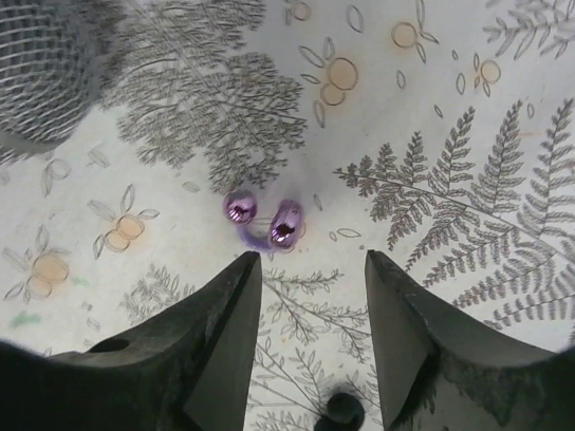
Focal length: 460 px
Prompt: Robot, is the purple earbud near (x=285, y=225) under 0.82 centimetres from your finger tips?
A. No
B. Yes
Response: A

